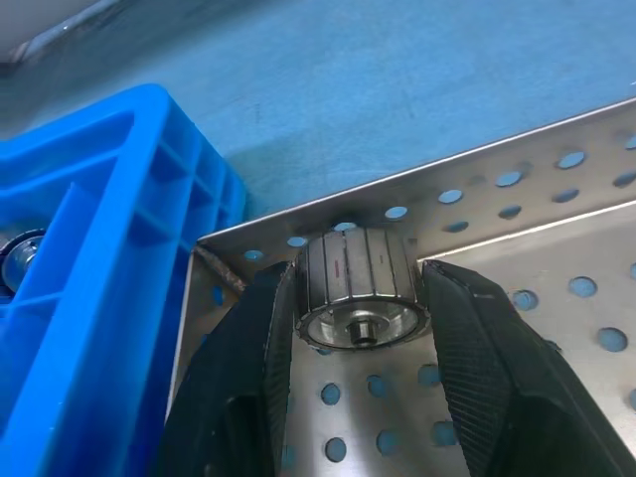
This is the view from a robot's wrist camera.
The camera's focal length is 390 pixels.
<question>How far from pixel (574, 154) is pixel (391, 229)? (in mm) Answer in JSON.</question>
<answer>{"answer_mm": 52}</answer>
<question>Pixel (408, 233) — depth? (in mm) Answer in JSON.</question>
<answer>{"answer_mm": 121}</answer>
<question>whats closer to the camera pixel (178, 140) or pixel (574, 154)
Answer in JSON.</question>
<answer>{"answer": "pixel (574, 154)"}</answer>
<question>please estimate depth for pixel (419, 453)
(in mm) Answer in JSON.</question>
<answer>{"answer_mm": 102}</answer>
